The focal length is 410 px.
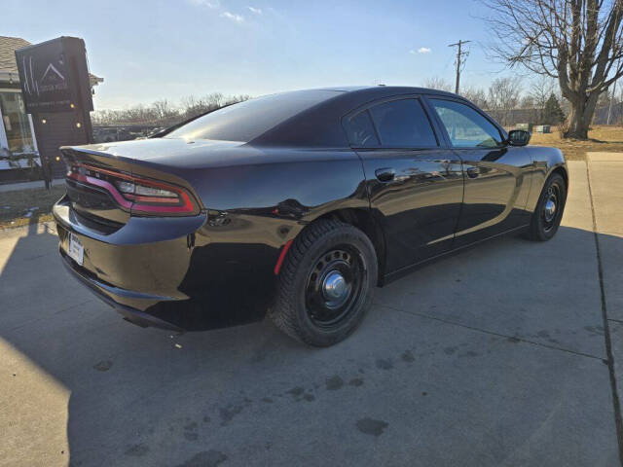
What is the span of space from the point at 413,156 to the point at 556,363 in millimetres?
1525

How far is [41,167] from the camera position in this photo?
11.5 meters

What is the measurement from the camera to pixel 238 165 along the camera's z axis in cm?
201

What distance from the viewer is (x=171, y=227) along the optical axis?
184 cm

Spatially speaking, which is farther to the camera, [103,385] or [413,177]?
[413,177]

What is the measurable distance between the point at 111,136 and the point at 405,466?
2123 centimetres

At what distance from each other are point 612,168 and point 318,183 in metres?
11.6

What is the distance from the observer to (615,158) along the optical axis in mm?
13438

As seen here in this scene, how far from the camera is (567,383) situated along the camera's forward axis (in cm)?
215

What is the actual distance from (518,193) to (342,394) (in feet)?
9.24

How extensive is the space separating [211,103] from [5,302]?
2263 inches

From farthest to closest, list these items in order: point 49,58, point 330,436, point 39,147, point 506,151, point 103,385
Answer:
point 39,147
point 49,58
point 506,151
point 103,385
point 330,436

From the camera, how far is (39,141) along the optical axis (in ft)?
37.4

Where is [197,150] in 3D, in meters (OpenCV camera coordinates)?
(-0.59, -0.43, 2.13)

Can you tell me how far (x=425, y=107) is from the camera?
316cm

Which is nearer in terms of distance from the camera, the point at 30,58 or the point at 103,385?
the point at 103,385

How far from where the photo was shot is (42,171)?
36.6 feet

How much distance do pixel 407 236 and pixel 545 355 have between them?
109 cm

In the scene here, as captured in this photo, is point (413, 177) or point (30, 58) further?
point (30, 58)

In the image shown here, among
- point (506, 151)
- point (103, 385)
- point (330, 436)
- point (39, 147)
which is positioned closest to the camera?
point (330, 436)

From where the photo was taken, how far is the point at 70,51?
25.4 feet

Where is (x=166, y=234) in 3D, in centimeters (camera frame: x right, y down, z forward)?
(-64, 1, 183)

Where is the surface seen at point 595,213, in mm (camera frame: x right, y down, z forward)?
(4076, -287, 5934)
